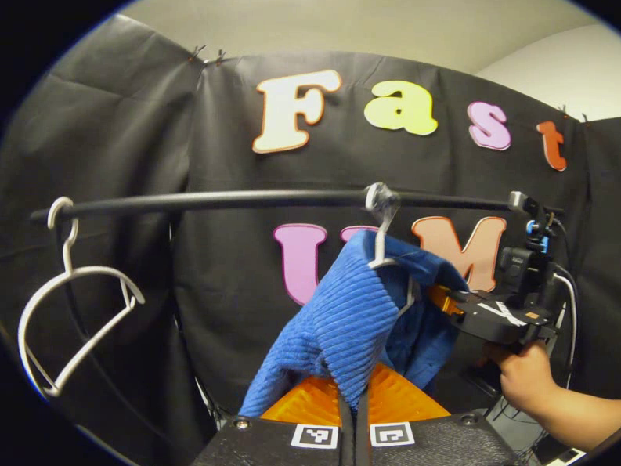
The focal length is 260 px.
### What's the depth of the rail at 241,200 in this frame?
approximately 22.0 centimetres

### Say the depth of the spot at pixel 284,367.
approximately 10.9 centimetres

### Please determine how far apart the spot at pixel 491,220 and the rail at 241,200 are.
approximately 73.2 centimetres

### How far off is the spot at pixel 491,220 from whoever took this picture?
approximately 62.2 centimetres

### the spot at pixel 459,178 or the spot at pixel 419,399 nearer to camera
the spot at pixel 419,399

### Distance, the spot at pixel 187,187 to the spot at pixel 459,178?
approximately 79.7 centimetres

### I'd like to know the distance between the spot at pixel 168,137 and the spot at pixel 419,399.
approximately 77.9 centimetres

